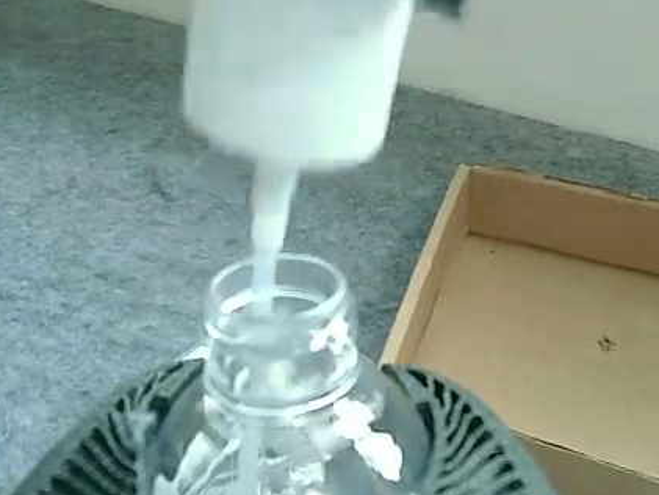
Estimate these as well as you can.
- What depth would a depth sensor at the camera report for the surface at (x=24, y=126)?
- Roughly 45.1 centimetres from the viewpoint.
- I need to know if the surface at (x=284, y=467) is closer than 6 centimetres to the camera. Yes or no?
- no
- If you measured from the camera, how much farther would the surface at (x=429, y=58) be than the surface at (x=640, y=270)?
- Just about 14.0 centimetres.
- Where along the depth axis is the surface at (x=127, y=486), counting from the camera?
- It's 9.3 centimetres away.
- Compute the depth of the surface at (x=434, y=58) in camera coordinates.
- Its depth is about 49.0 centimetres.
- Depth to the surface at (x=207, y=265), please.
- Around 35.1 centimetres.
